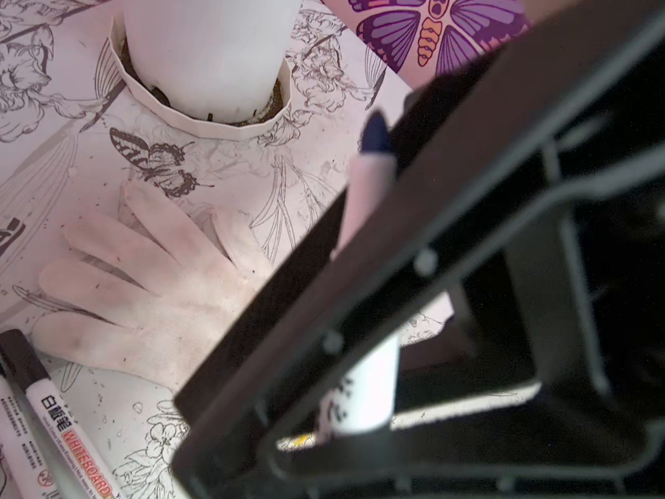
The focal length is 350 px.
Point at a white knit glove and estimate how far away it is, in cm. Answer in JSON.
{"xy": [172, 317], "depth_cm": 24.8}
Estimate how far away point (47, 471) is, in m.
0.19
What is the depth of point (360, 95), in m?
0.43
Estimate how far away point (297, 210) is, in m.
0.33
